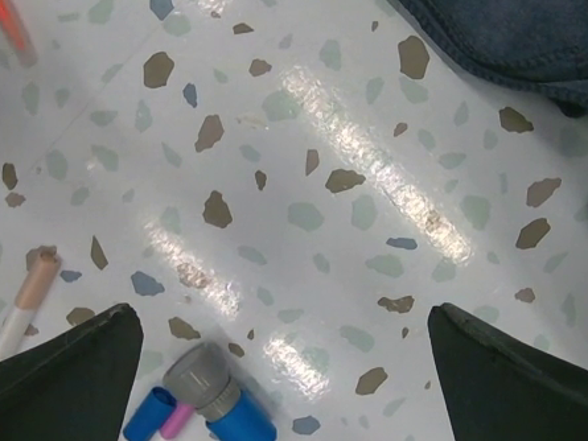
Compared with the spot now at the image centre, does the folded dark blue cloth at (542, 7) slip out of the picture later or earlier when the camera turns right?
later

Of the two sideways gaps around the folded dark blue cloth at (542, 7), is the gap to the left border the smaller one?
no

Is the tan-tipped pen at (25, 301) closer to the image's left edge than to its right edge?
yes

